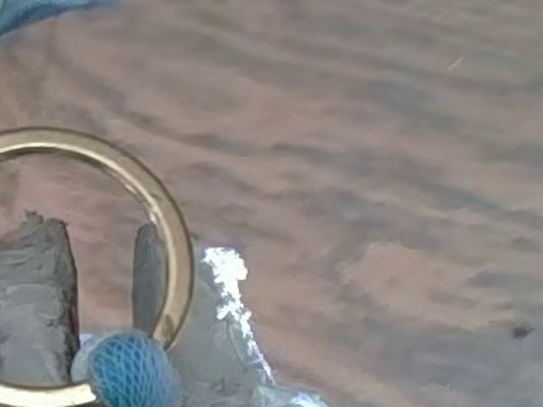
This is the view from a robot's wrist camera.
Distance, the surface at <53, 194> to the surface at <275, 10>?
0.077 meters
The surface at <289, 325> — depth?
0.251 meters
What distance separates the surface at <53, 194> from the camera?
0.254 meters
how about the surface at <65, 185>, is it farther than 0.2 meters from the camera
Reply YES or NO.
YES
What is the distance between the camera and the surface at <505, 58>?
0.229 meters
